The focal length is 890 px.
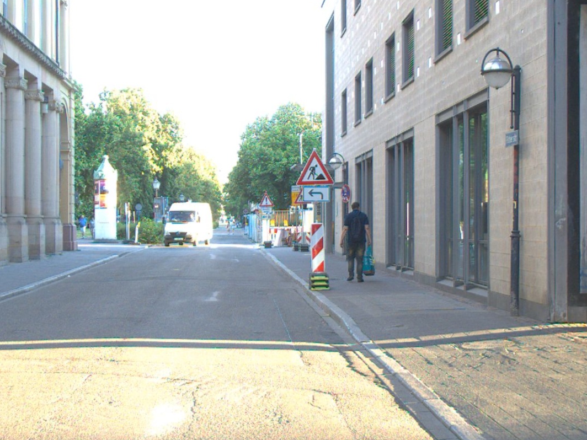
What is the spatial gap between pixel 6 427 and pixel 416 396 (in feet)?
11.8

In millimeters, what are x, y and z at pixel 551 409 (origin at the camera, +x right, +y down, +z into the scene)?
(2042, 1434, 7156)

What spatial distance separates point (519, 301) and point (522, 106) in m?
2.72

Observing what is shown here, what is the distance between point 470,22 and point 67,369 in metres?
10.1

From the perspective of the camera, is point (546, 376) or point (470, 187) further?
point (470, 187)

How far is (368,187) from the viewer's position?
2835 centimetres

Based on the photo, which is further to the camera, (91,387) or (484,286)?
(484,286)

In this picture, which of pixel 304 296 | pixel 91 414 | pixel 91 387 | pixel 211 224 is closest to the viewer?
pixel 91 414

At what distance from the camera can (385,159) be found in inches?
978

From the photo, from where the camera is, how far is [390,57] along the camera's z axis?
80.6 ft

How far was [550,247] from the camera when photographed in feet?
39.8

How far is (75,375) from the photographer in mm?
8911

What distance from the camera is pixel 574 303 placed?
38.9ft

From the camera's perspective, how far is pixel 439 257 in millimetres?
18548

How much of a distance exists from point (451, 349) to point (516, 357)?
113 centimetres

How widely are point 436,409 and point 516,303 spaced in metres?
5.91

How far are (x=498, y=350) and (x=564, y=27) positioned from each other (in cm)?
442

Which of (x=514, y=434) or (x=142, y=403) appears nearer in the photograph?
(x=514, y=434)

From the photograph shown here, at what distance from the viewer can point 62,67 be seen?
127ft

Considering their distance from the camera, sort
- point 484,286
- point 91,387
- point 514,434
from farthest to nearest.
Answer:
1. point 484,286
2. point 91,387
3. point 514,434

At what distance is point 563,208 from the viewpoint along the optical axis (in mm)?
12010

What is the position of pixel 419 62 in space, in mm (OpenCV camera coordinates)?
(2857, -3415, 20451)

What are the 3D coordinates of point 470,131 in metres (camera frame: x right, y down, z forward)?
(3.20, -1.53, 16.33)
